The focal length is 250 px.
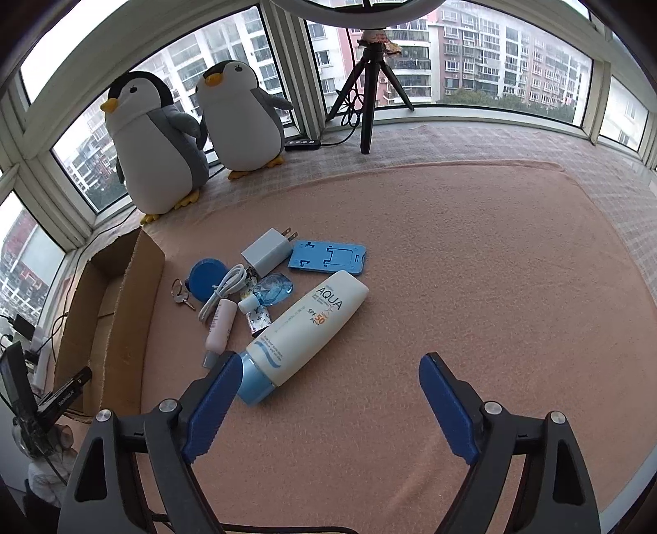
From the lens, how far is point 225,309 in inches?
9.22

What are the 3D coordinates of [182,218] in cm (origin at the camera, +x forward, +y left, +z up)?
(37.7, 25.7, 11.6)

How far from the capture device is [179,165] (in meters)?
0.350

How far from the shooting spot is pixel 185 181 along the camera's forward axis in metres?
0.374

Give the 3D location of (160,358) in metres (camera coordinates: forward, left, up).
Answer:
(0.236, 0.194, -0.084)

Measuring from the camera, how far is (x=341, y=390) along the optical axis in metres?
0.194

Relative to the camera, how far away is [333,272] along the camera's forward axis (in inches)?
9.99

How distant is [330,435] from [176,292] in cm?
25.0

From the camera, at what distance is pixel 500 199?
0.900 ft

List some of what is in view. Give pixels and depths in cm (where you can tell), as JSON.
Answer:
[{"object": "white charger", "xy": [267, 251], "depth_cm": 25.9}, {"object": "blue round case", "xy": [205, 275], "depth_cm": 25.6}, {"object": "white cable", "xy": [224, 288]}, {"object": "pink tube", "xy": [220, 325], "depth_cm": 22.6}, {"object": "white sunscreen bottle", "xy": [312, 325], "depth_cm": 20.1}, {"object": "blue phone stand", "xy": [329, 257], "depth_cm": 26.1}]

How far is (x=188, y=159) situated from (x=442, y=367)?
0.471 meters

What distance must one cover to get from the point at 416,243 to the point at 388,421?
17.9 cm

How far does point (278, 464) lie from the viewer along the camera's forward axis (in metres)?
0.166

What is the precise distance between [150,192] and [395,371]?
478 mm

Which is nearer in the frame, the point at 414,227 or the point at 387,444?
the point at 387,444

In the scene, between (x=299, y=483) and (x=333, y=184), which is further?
(x=333, y=184)

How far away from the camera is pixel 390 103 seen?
0.425 metres

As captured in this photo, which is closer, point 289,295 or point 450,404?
point 450,404
